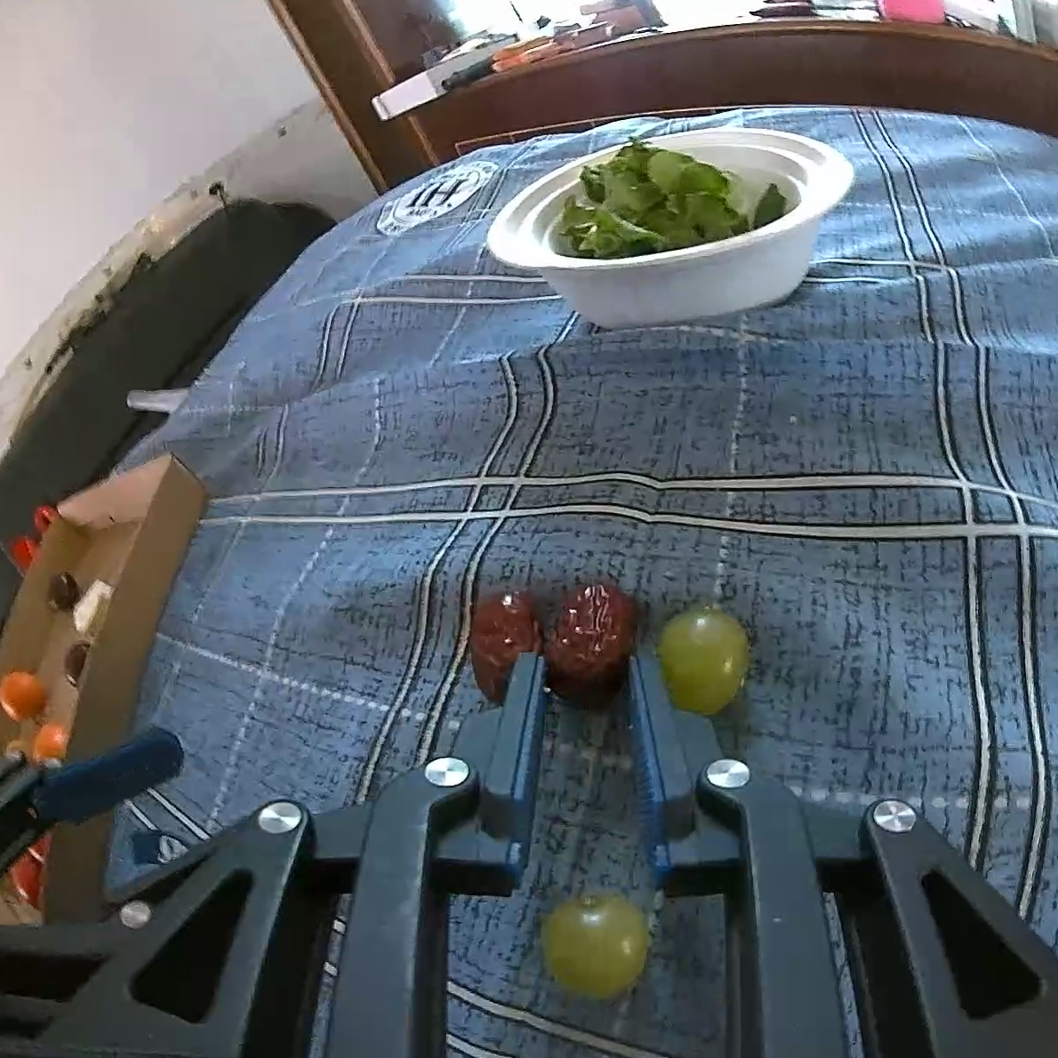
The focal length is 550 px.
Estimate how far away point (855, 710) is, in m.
0.11
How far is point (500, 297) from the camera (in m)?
0.27
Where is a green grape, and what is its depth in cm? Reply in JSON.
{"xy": [704, 652], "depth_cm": 11.5}
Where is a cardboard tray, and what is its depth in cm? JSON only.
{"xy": [132, 551], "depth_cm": 20.6}
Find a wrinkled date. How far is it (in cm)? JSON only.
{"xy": [501, 628], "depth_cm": 13.5}
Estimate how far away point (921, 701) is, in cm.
10.4
